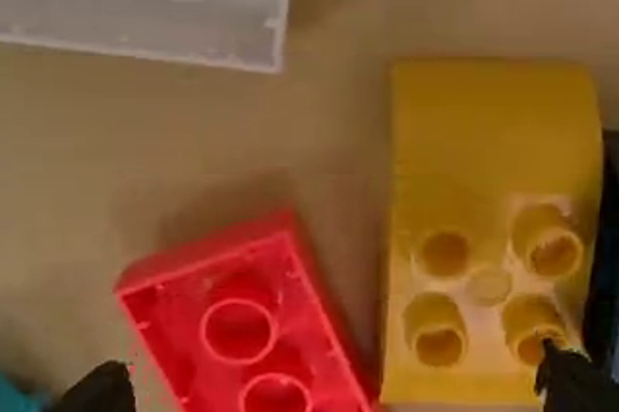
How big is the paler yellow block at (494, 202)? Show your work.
Actual size ~ 5.7 cm
Opposite edges: (487, 403), (500, 61)
Apparent size = sqrt((500 - 487)**2 + (403 - 61)**2) = 342 px
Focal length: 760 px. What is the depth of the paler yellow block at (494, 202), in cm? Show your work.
Depth = focal length * actual size / apparent size = 760 * 5.7 / 342 = 12.7 cm
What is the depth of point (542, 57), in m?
0.129
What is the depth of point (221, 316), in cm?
13.4
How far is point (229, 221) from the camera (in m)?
0.138
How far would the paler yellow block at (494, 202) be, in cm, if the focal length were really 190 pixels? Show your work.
Depth = focal length * actual size / apparent size = 190 * 5.7 / 342 = 3.2 cm
